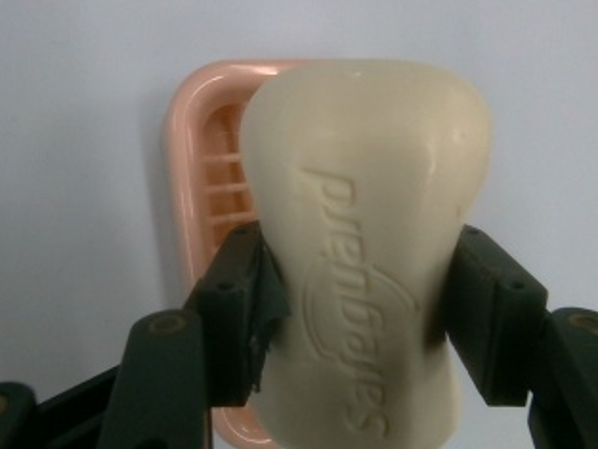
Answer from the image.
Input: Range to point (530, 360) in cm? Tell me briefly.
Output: Point (530, 360) appears at a camera distance of 7.3cm.
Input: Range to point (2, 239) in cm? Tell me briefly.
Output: Point (2, 239) appears at a camera distance of 13.5cm.
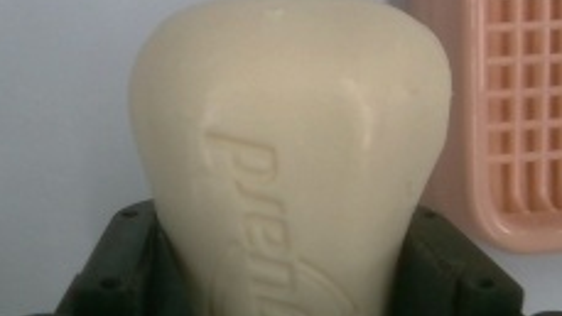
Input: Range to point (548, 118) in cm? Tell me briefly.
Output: Point (548, 118) appears at a camera distance of 18.0cm.
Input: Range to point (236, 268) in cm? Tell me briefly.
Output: Point (236, 268) appears at a camera distance of 8.1cm.
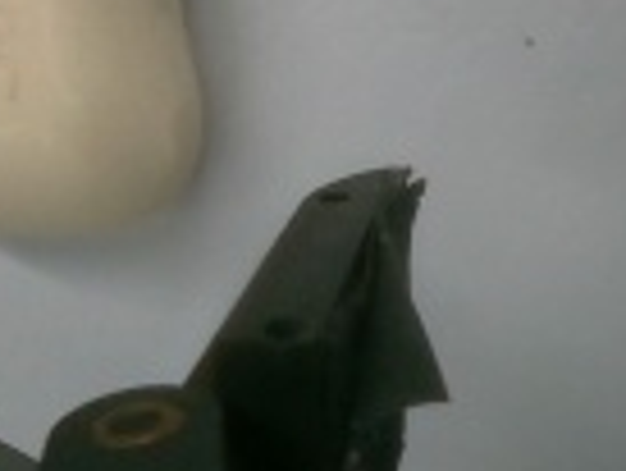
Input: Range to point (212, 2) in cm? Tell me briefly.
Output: Point (212, 2) appears at a camera distance of 17.2cm.
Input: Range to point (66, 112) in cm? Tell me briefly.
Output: Point (66, 112) appears at a camera distance of 15.1cm.
